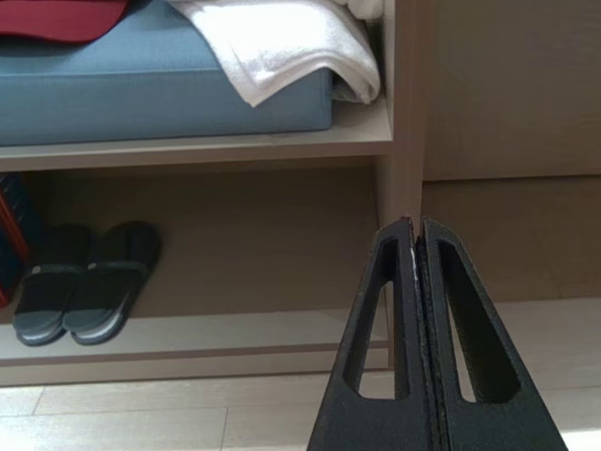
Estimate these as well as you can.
Question: Next: depth of the spot at (x=470, y=215) minus depth of the divider panel seen at (x=404, y=162).
A) 13.4 inches
B) 20.1 inches
Answer: B)

Question: Estimate how far from the lens the spot at (x=566, y=282) is.
A) 38.4 inches
B) 18.3 inches
C) 80.7 inches
D) 8.7 inches
Answer: A)

Question: Can you estimate how far the divider panel seen at (x=404, y=162) is from the spot at (x=470, y=215)?
A) 11.4 inches
B) 22.4 inches
C) 43.9 inches
Answer: B)

Question: How far is the spot at (x=11, y=270) from where the picture was taken?
A) 56.4 inches
B) 39.3 inches
Answer: B)

Question: Determine the additional camera distance of the spot at (x=69, y=312) over the spot at (x=108, y=142).
A) 9.8 inches
B) 5.4 inches
Answer: A)

Question: Is the distance from the camera to the spot at (x=306, y=349) greater than the distance to the spot at (x=80, y=17)?
A) No
B) Yes
Answer: B)

Question: How far is the spot at (x=80, y=17) away from the spot at (x=11, y=270)?
A) 10.2 inches
B) 20.4 inches
Answer: B)

